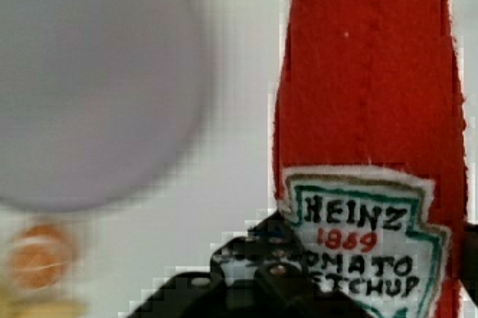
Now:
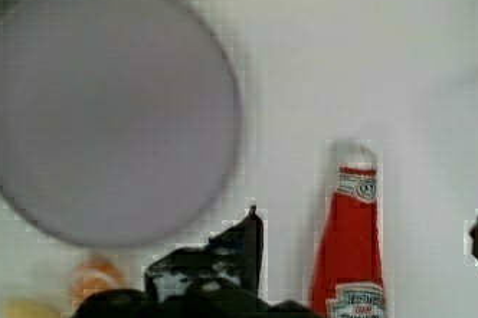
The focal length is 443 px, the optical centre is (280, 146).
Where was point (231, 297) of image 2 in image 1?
on the gripper
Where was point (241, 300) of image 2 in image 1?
on the gripper
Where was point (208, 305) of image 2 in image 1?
on the gripper
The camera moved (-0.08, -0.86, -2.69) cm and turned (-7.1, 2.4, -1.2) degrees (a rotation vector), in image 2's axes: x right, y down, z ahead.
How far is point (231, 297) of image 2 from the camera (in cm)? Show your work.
Match in image 1: it moves with the camera, so can't triangulate
Depth ≈ 9.6 cm
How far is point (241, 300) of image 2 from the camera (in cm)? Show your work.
Match in image 1: it moves with the camera, so can't triangulate
Depth ≈ 9.5 cm
